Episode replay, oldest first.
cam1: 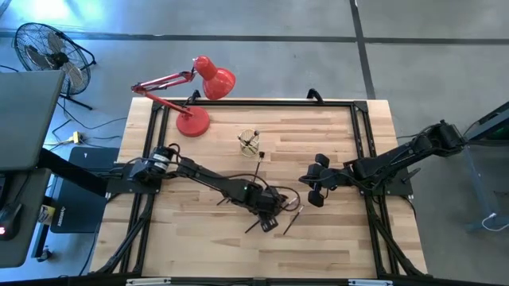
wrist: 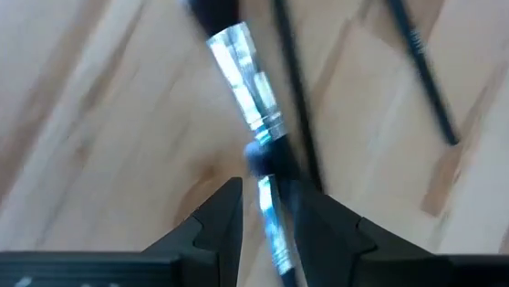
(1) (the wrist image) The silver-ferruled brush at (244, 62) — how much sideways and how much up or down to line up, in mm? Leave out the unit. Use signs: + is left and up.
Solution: (10, 47)
